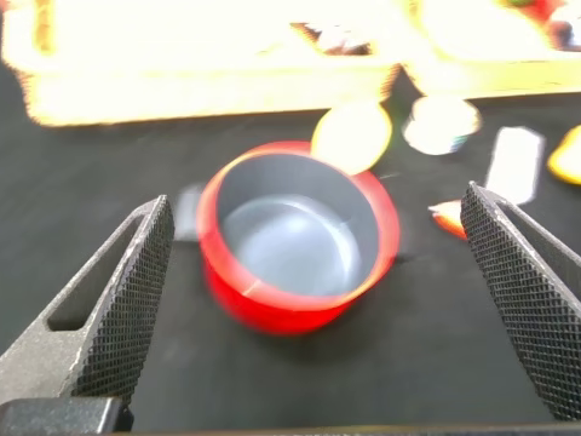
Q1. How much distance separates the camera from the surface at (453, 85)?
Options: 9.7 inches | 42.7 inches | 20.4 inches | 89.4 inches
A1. 20.4 inches

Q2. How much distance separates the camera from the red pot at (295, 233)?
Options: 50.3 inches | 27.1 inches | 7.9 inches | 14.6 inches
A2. 14.6 inches

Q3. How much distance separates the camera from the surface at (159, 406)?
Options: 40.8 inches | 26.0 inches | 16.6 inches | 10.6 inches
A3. 10.6 inches

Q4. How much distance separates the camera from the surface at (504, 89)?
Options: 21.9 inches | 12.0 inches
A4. 21.9 inches

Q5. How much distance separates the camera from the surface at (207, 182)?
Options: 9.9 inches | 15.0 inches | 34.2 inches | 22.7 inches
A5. 15.0 inches

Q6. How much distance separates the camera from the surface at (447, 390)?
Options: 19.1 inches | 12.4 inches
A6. 12.4 inches

